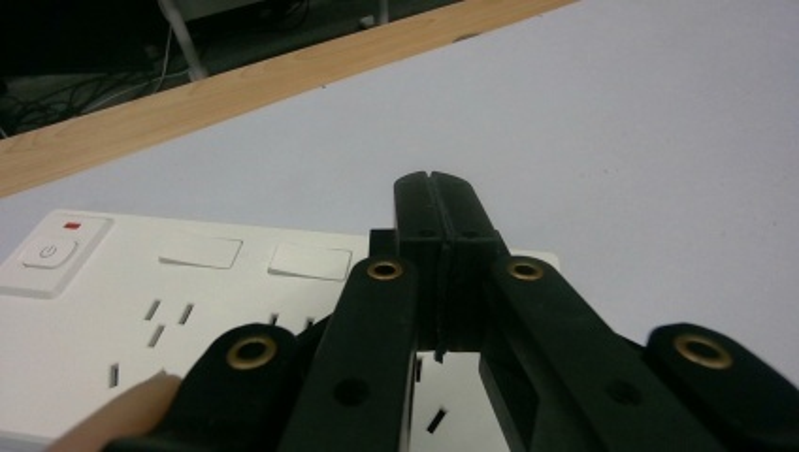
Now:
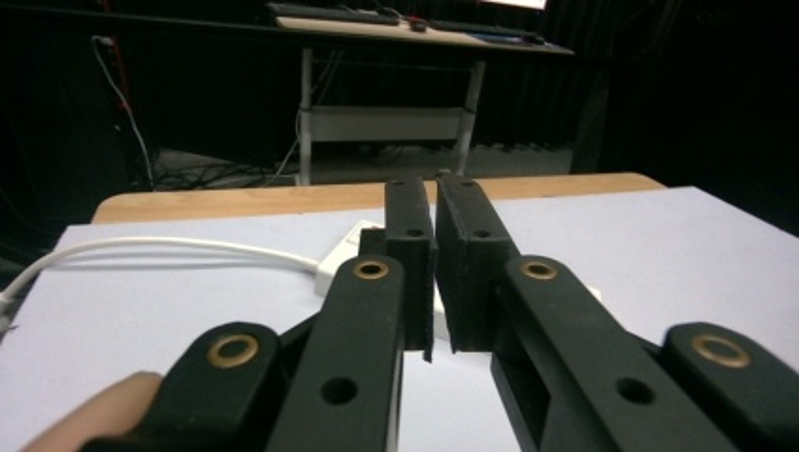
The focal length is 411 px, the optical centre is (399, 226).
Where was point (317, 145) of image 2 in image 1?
[204, 24]
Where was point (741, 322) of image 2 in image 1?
out of view
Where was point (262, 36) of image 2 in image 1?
out of view
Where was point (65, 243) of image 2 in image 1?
out of view
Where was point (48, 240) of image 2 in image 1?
out of view
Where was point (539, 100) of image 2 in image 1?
out of view
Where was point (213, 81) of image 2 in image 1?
out of view
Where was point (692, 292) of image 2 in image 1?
[719, 175]
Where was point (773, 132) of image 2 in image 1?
out of view
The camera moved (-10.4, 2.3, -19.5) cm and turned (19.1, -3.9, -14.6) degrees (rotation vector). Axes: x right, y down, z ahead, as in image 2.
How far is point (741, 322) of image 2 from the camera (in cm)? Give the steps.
Match in image 1: out of view, so can't triangulate
Depth by eye ≈ 35.6 cm
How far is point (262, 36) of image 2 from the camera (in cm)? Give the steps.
Match in image 1: out of view, so can't triangulate
Depth by eye ≈ 102.7 cm
